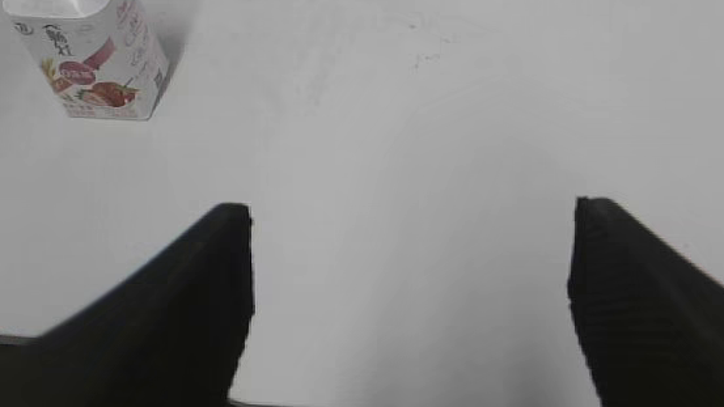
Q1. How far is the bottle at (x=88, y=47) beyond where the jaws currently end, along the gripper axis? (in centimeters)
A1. Approximately 25.0 centimeters

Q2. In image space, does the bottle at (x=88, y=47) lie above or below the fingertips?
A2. Above

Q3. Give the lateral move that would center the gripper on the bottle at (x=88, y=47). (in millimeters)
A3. Left: 178 millimeters

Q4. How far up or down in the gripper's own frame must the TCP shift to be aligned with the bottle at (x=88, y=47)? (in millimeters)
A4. Down: 43 millimeters

